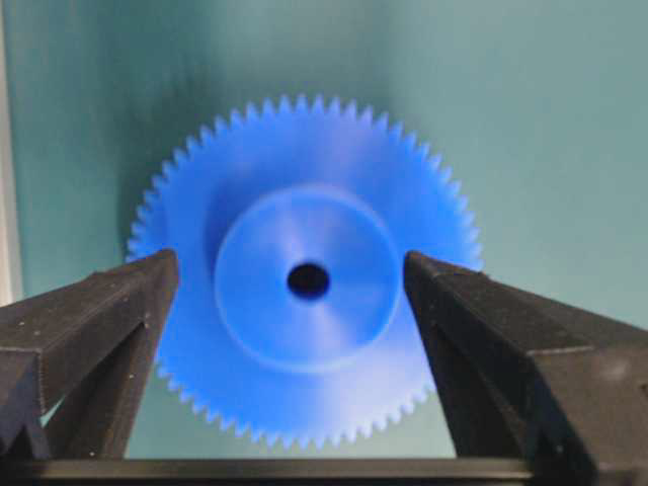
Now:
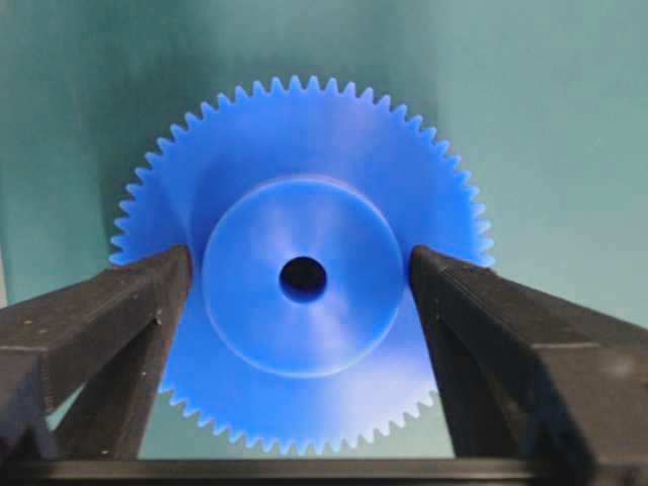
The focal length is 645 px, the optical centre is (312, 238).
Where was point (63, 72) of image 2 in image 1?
[85, 89]
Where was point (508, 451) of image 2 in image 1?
on the gripper
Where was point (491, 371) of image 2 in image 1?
on the gripper
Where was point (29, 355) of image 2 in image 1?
on the gripper
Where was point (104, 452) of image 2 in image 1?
on the gripper
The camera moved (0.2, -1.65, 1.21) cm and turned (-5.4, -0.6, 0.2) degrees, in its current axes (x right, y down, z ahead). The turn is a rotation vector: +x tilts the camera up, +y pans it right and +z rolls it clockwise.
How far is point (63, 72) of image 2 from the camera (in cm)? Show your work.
Match in image 1: (85, 89)
Lens distortion: small
Without the rotation = (85, 89) rotated by (5.4, 0.6, -0.2) degrees = (86, 25)
Parallax in y = 25 - 72 = -47 px
Pixels from centre = 25 - 238 = -213 px
Depth = (focal length * move down - pixels from centre * move ahead) / parallax = (645 * (-1.65) - (-213) * 1.21) / (-47) = (-1064.25 - (-257.73)) / (-47) = -806.52 / (-47) = 17.2 cm
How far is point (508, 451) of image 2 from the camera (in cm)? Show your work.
Match in image 1: it moves with the camera, so can't triangulate
Depth ~ 12.0 cm
